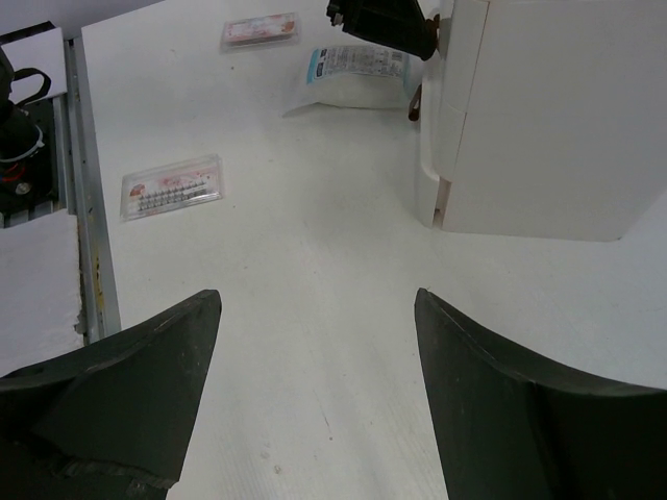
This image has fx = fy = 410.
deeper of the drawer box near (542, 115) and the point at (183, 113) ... the point at (183, 113)
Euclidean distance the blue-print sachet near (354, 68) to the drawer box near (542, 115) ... 272 millimetres
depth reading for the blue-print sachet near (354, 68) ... 487 millimetres
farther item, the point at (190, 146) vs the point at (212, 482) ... the point at (190, 146)
